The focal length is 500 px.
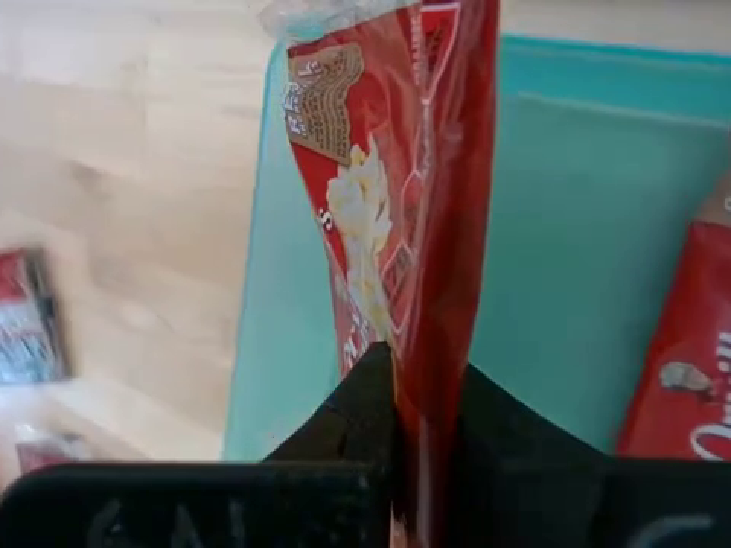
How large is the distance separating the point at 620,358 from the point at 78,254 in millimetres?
330

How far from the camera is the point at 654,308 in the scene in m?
0.178

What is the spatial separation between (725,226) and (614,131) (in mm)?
47

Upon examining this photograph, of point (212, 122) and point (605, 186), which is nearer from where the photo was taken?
point (605, 186)

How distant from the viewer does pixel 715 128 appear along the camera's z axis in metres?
0.162

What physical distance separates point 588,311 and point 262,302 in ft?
0.520

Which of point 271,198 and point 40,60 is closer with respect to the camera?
point 271,198

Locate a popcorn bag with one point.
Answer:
(386,229)

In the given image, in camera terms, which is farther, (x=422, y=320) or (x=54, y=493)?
(x=422, y=320)

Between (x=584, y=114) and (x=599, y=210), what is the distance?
3.5 centimetres

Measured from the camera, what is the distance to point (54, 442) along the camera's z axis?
38.5 centimetres

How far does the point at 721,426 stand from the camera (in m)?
0.161

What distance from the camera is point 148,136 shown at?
28.1cm

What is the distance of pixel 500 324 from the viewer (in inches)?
8.10

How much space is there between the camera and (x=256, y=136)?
247mm

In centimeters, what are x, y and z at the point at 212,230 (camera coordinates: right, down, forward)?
(-8.5, -2.4, 27.1)

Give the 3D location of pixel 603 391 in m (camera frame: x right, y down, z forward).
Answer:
(0.091, 0.045, 0.191)

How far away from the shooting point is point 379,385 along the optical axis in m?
0.081
